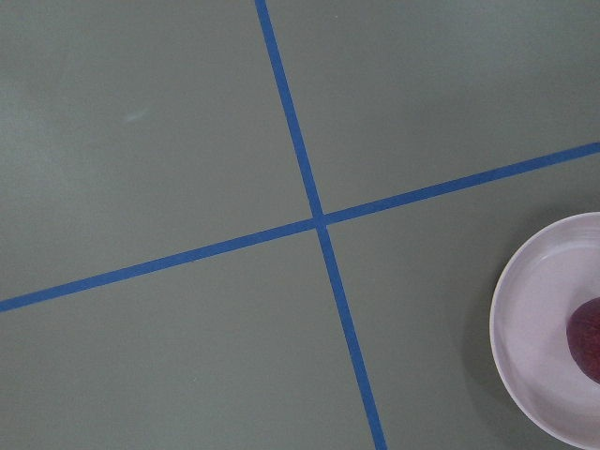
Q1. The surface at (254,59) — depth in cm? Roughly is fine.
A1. It's about 42 cm away.

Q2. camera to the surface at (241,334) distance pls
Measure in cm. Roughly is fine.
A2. I'd estimate 40 cm.

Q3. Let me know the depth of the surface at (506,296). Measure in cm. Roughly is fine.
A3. About 39 cm.

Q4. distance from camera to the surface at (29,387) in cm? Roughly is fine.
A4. Its depth is about 40 cm.

